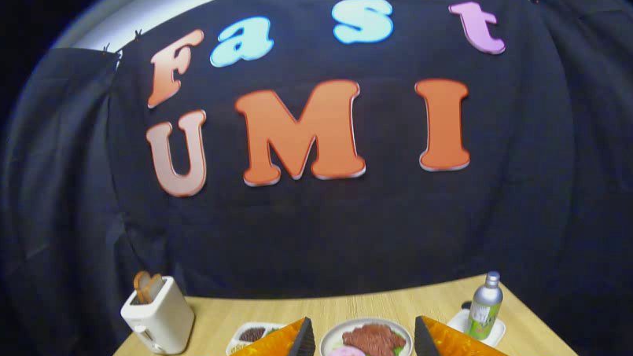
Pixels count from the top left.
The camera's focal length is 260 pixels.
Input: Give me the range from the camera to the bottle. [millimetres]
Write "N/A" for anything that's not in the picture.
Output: 338 mm.
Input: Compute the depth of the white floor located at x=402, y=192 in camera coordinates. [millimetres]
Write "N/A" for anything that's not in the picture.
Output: N/A
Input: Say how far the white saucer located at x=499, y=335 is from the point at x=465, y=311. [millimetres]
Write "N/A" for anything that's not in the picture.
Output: 124 mm.
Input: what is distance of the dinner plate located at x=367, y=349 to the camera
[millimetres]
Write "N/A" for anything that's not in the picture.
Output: 405 mm.
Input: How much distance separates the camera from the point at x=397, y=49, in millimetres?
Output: 621 mm.
